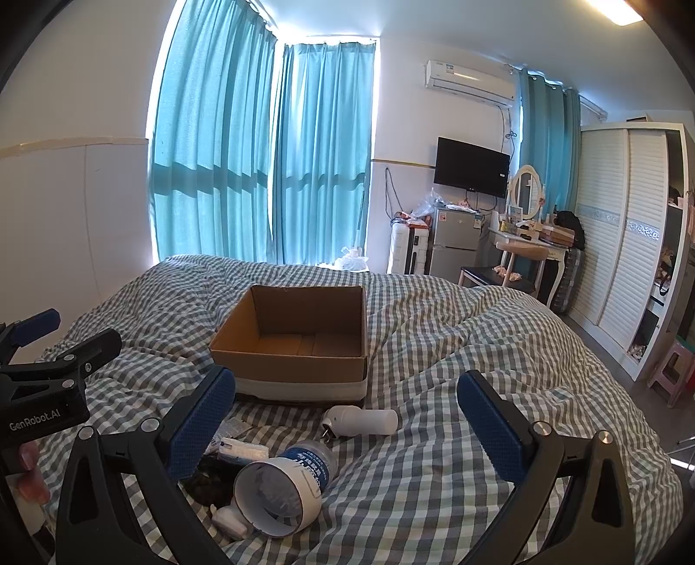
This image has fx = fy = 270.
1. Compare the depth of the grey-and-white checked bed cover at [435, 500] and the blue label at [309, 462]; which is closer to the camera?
grey-and-white checked bed cover
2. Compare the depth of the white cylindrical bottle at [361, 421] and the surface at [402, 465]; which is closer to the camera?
surface at [402, 465]
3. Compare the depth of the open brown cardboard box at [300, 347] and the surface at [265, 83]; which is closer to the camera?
open brown cardboard box at [300, 347]
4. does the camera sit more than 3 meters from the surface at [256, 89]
no
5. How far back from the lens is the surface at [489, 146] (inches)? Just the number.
77.6
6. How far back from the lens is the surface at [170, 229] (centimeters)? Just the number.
114.2
